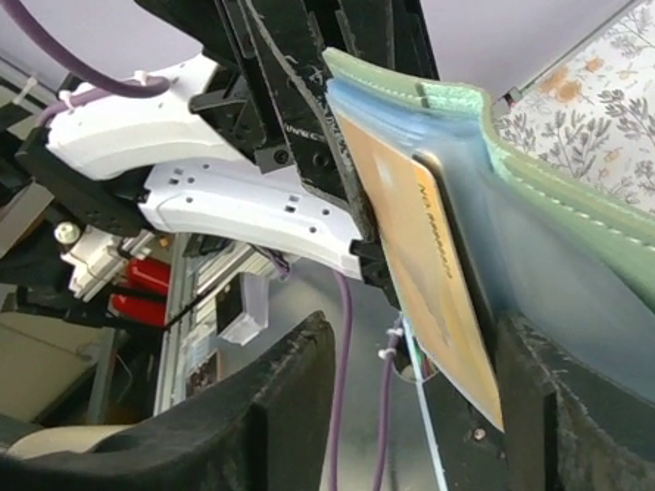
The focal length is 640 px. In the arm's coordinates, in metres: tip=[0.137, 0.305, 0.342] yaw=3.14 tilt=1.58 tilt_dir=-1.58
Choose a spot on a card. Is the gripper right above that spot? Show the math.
Card: at (421, 257)
Spot straight below the gripper: (463, 352)
Gap right in the image ≈ 0.002 m
Gap up in the image ≈ 0.017 m
Image right, in the arm's axes = (cos(yaw), sin(yaw)) = (cos(3.14), sin(3.14)) = (-1.000, 0.002)
Image up, in the arm's axes = (-sin(yaw), cos(yaw)) = (-0.002, -1.000)
Move = gap right × image right + gap up × image up = 0.002 × (-1.000, 0.002) + 0.017 × (-0.002, -1.000) = (-0.002, -0.017) m
Goal = tip + move = (0.137, 0.305) + (-0.002, -0.017) = (0.135, 0.288) m
Distance to move = √((-0.002)² + (-0.017)²) = 0.017 m
Lined up (within 0.02 m)? 0.017 < 0.02, so yes
